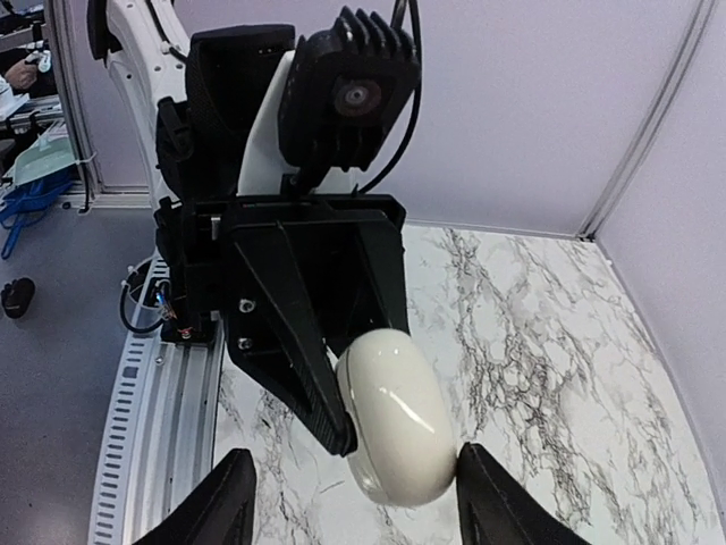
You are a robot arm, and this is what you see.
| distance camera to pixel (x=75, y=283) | 464 millimeters. |
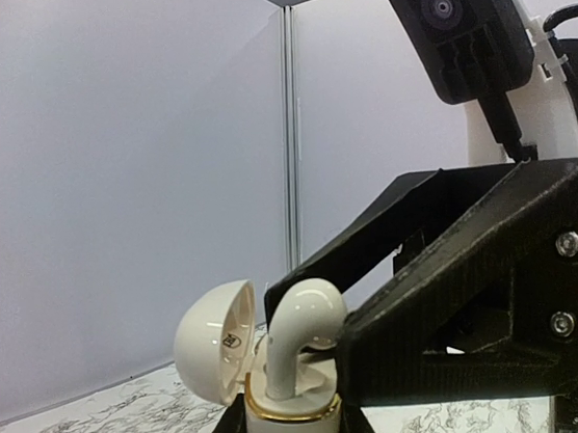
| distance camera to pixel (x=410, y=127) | 802 millimeters. |
